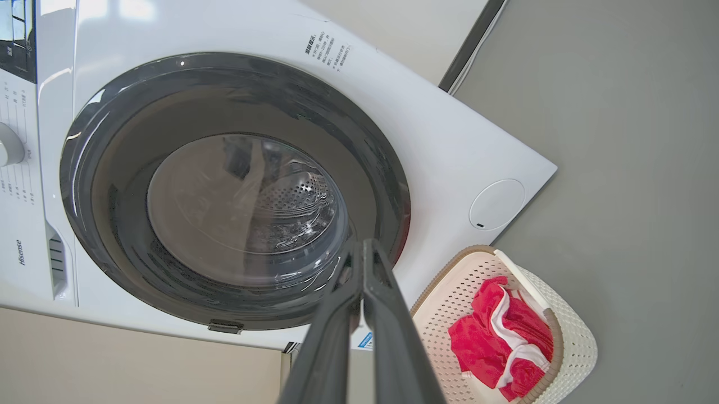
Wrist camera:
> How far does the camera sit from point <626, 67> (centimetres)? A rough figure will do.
I'd estimate 45 cm.
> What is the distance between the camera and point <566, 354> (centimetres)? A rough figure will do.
About 29 cm.
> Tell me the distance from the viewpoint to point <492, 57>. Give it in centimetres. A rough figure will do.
Close to 78 cm.
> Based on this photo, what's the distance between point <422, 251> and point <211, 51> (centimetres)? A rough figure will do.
Somewhere around 45 cm.
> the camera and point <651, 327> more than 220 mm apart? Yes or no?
yes
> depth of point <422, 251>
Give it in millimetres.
Maybe 530 mm.
